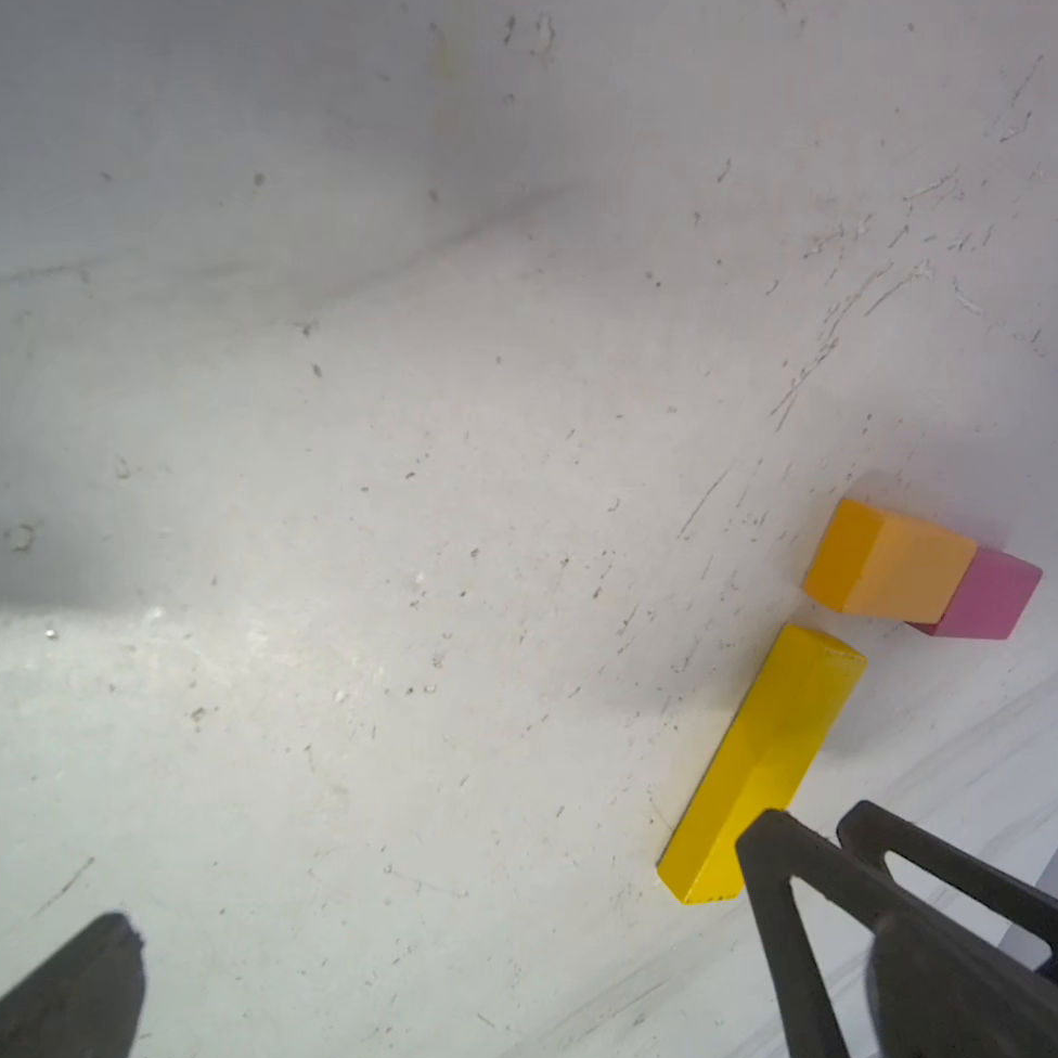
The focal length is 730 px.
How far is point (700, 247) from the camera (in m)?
0.153
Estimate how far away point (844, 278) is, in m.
0.179
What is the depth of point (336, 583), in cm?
14.1
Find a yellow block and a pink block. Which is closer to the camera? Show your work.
Yellow block: pixel (794, 702), depth ≈ 22.0 cm
Pink block: pixel (996, 590), depth ≈ 25.9 cm
Compare the depths: 22.0 < 25.9
Answer: yellow block
